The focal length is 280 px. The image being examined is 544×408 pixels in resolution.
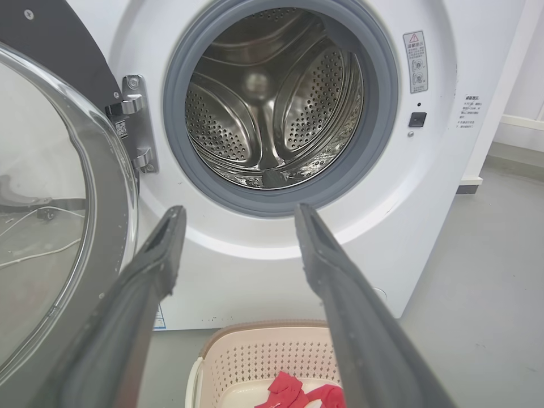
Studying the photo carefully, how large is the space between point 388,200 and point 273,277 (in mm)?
251

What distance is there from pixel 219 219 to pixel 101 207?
0.222 meters

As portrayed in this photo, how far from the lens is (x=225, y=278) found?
0.533 meters

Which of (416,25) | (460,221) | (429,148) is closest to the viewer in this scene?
(416,25)

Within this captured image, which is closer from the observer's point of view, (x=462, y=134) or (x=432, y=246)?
(x=462, y=134)

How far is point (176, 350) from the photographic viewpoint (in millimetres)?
597

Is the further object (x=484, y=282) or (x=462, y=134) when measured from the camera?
(x=484, y=282)

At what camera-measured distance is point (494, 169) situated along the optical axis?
1.509 meters

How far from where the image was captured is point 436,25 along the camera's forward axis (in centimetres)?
36.5

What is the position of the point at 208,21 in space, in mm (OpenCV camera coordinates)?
(-79, -231, 336)

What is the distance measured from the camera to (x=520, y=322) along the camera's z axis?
2.341 ft

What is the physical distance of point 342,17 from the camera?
1.150 feet

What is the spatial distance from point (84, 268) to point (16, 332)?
3.21 inches

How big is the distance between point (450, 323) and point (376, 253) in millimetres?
346

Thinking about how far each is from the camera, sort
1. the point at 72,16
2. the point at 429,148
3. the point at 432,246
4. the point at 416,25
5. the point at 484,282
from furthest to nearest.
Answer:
the point at 484,282 → the point at 432,246 → the point at 429,148 → the point at 416,25 → the point at 72,16

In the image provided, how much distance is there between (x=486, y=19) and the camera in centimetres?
35.8

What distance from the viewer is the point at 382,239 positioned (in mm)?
528

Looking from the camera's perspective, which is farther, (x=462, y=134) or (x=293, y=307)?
(x=293, y=307)

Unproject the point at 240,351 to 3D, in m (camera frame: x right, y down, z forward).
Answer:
(-0.058, 0.270, 0.511)

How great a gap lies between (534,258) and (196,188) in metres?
1.076

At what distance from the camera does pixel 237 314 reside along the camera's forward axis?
23.32 inches

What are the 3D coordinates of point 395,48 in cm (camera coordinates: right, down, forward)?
(16.6, -21.0, 38.0)

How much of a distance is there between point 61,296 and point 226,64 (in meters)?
0.633
